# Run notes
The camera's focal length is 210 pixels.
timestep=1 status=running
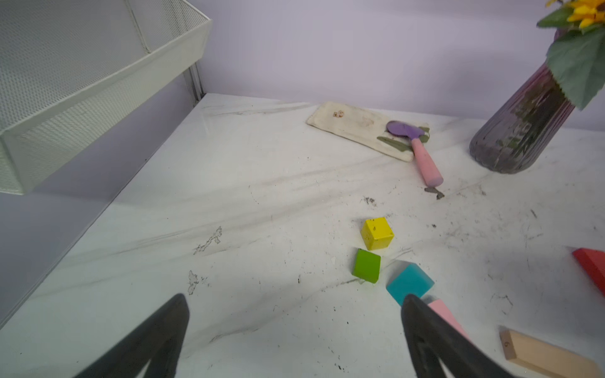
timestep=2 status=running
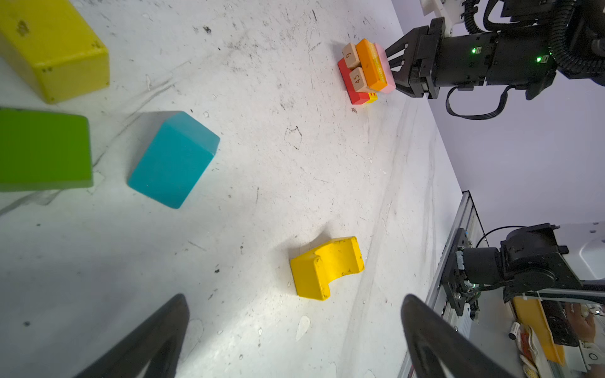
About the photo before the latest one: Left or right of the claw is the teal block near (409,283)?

right

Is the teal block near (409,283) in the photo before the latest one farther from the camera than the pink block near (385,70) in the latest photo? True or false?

False

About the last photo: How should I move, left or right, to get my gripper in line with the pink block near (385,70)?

right

